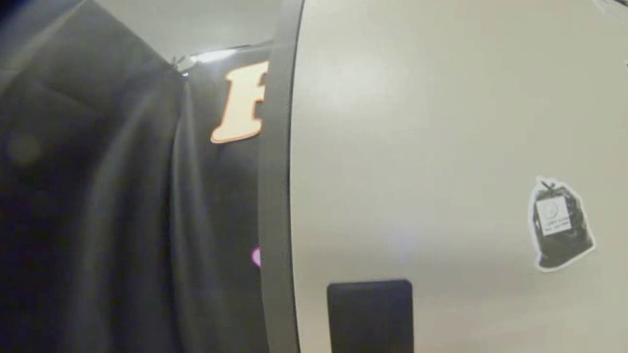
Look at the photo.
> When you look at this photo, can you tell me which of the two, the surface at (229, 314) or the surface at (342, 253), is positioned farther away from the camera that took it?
surface at (229, 314)
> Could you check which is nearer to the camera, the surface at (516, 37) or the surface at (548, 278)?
surface at (548, 278)
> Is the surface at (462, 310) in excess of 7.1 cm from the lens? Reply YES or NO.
YES.
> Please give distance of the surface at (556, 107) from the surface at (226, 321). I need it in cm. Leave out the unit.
74.7
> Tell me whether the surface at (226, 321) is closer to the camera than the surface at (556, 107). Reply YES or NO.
NO.
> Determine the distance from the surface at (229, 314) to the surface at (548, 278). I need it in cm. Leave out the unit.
69.2
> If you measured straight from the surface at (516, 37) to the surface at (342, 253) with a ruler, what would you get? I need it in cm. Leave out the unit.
19.1
